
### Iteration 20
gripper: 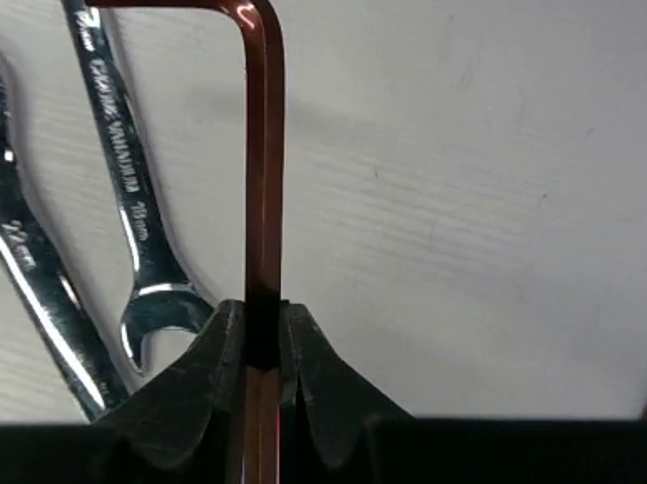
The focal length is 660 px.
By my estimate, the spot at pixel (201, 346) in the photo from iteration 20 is 0.110 meters from the camera.

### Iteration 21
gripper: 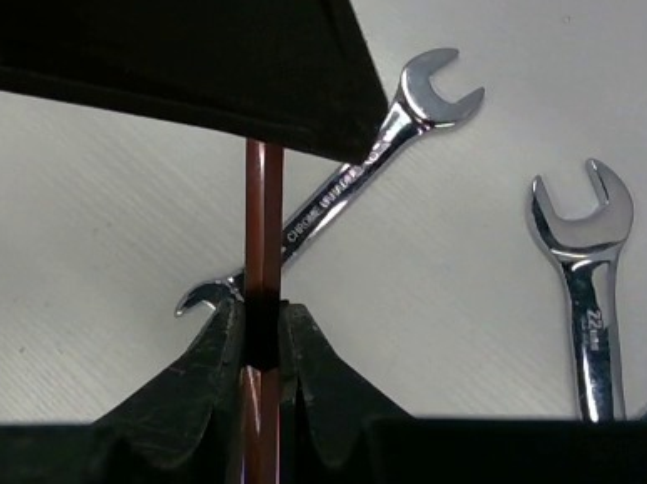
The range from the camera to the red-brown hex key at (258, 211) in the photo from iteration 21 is 0.140 meters.
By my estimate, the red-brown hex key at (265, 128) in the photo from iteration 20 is 0.134 meters from the camera.
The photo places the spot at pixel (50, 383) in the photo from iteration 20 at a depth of 0.216 meters.
